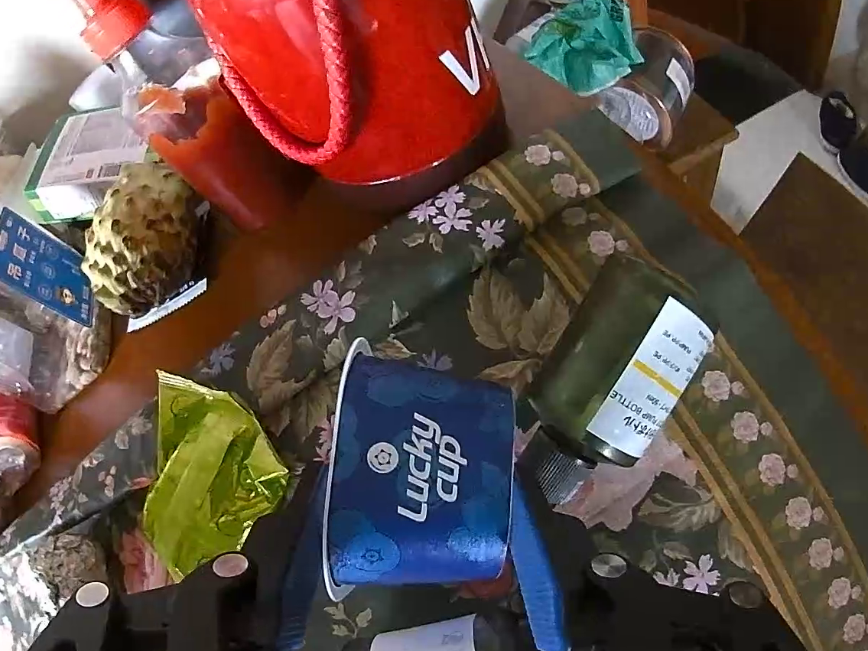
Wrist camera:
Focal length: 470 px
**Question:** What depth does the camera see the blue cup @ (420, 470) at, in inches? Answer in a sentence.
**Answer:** Seen from the camera, the blue cup @ (420, 470) lies at a depth of 4.2 in.

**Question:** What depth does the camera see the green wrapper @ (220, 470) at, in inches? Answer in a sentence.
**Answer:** Seen from the camera, the green wrapper @ (220, 470) lies at a depth of 6.8 in.

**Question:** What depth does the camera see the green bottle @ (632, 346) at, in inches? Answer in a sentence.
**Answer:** Seen from the camera, the green bottle @ (632, 346) lies at a depth of 4.3 in.

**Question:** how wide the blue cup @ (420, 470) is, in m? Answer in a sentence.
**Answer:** A grasp on the blue cup @ (420, 470) requires a jaw opening of about 0.044 m.

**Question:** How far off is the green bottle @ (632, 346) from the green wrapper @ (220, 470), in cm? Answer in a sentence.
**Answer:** A straight line from the green wrapper @ (220, 470) to the green bottle @ (632, 346) would be 15.4 cm long.

